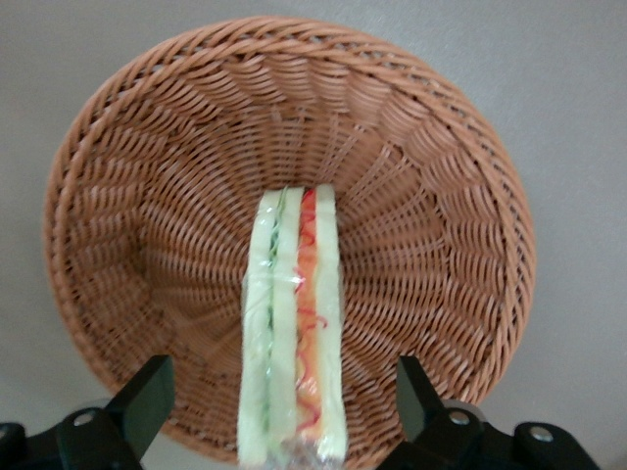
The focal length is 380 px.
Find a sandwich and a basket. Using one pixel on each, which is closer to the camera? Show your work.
Sandwich: pixel (292, 324), depth ~ 18.8 cm
Basket: pixel (431, 196), depth ~ 24.1 cm
Compare the depths: 18.8 < 24.1
Closer: sandwich
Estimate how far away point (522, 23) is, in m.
0.214
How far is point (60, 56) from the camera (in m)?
0.248
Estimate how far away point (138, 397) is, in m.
0.119
